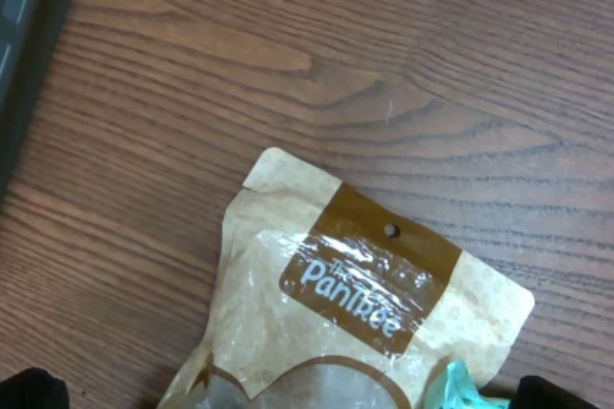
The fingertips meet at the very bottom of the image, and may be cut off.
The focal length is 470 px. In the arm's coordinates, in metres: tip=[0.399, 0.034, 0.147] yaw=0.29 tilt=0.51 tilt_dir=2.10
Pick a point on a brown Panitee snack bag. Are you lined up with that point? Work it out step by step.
Brown Panitee snack bag: pixel (357, 302)
Spot straight below the gripper: (316, 313)
Offset right in the picture ≈ 0.019 m
Offset up in the picture ≈ 0.006 m
Picture right, in the arm's axes = (cos(yaw), sin(yaw)) = (cos(0.29), sin(0.29)) = (0.958, 0.286)
Picture up, in the arm's axes = (-sin(yaw), cos(yaw)) = (-0.286, 0.958)
Move = offset right * picture right + offset up * picture up = 0.019 * (0.958, 0.286) + 0.006 * (-0.286, 0.958) = (0.016, 0.011) m
Target = tip + move = (0.399, 0.034) + (0.016, 0.011) = (0.415, 0.045) m
Length of the move = sqrt(0.016^2 + 0.011^2) = 0.019 m
Lined up (within 0.02 m)? 0.019 < 0.02, so yes
